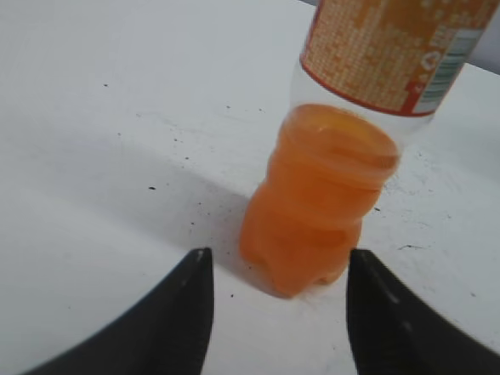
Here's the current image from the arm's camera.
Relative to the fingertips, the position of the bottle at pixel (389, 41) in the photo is higher.
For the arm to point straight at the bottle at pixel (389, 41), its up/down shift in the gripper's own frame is 6.2 cm up.
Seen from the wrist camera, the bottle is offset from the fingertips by 3.6 cm to the right.
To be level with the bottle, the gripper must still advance 4.3 cm.
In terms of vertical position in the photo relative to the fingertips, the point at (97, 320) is further down.
